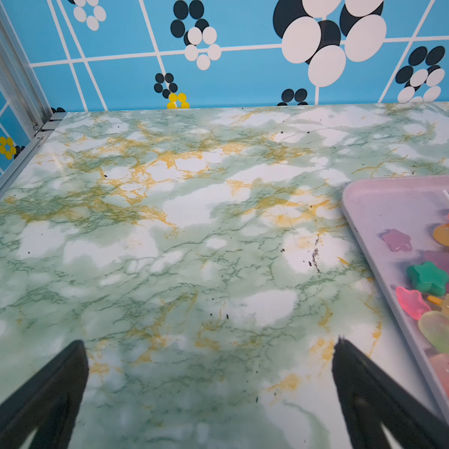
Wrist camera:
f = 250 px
Measured only along the gripper's pointing direction, how far away from the fingertips is the lilac tray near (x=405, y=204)? Measure in inches. roughly 6.2 in
How far left or right should I steer the arm to line up with the lilac tray? Measure in inches. 7.7 in to the right
